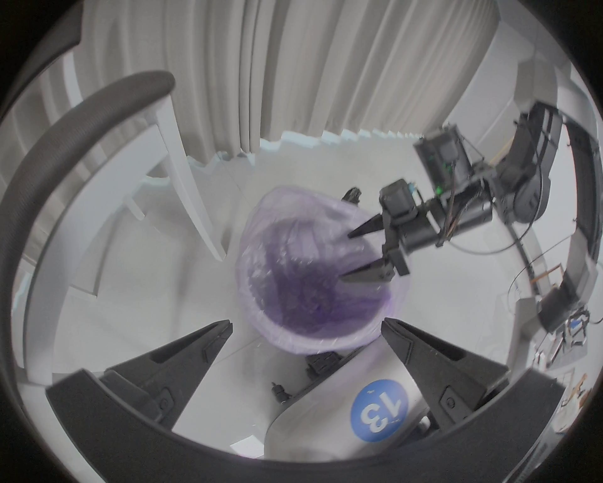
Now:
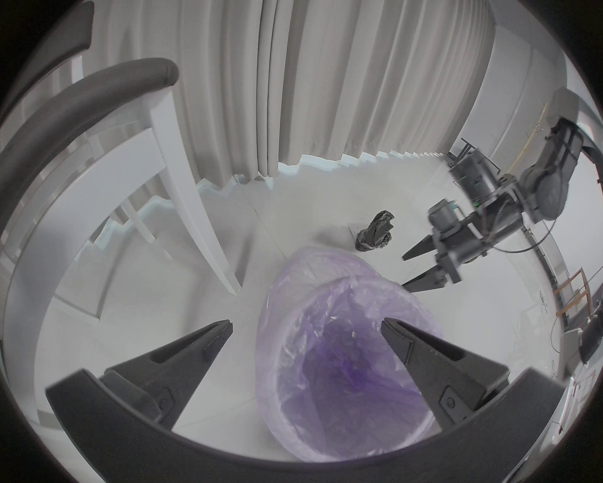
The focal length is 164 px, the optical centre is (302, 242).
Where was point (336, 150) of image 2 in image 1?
[317, 127]
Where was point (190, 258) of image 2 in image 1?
[179, 232]
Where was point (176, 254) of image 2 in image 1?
[166, 228]
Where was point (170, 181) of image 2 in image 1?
[171, 166]
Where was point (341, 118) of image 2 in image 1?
[322, 97]
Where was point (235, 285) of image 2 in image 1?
[222, 253]
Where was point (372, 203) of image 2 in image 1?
[348, 179]
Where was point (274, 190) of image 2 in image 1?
[256, 165]
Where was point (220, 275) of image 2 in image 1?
[208, 243]
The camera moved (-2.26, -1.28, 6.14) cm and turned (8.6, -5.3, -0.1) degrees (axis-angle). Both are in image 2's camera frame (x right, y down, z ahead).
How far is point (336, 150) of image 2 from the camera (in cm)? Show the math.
Same point in image 1: (317, 127)
Lens distortion: too large to triangulate
Depth ≈ 79.8 cm
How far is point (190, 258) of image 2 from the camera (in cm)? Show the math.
Same point in image 1: (179, 232)
Lens distortion: too large to triangulate
Depth ≈ 43.8 cm
